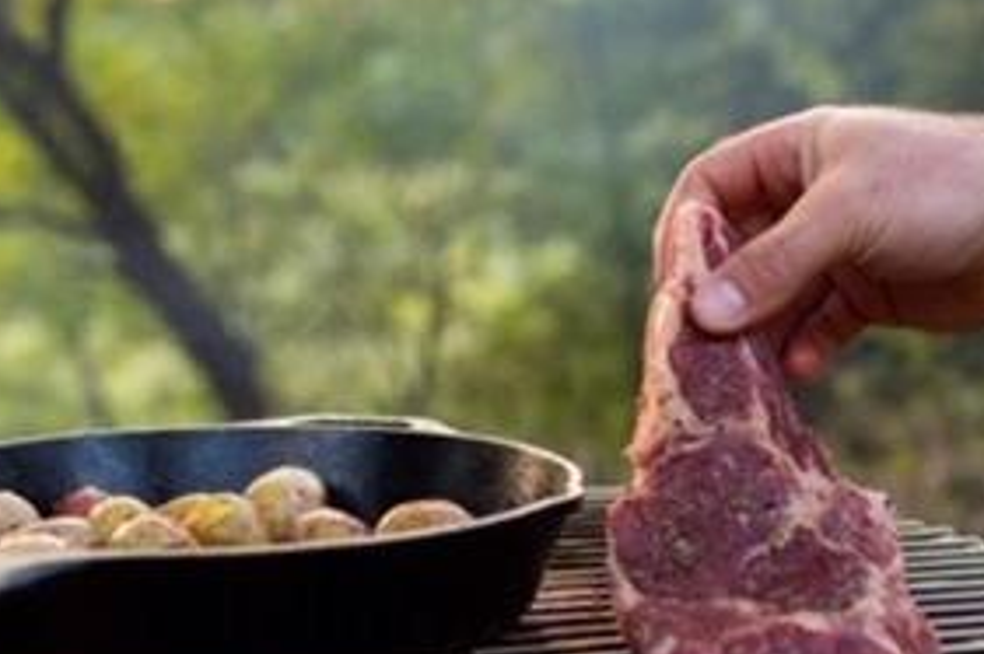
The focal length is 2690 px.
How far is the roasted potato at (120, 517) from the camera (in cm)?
90.7
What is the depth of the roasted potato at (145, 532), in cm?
87.8
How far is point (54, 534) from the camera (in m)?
0.889
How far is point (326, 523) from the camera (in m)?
0.900
